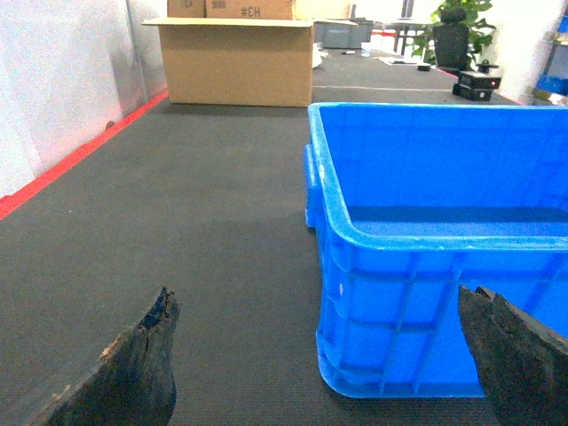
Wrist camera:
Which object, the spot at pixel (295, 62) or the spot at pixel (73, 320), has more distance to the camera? The spot at pixel (295, 62)
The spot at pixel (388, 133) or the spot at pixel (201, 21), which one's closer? The spot at pixel (388, 133)
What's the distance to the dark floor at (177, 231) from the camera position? 51.5 centimeters
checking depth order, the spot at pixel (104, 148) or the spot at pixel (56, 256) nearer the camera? The spot at pixel (56, 256)
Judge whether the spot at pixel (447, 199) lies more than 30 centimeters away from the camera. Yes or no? Yes
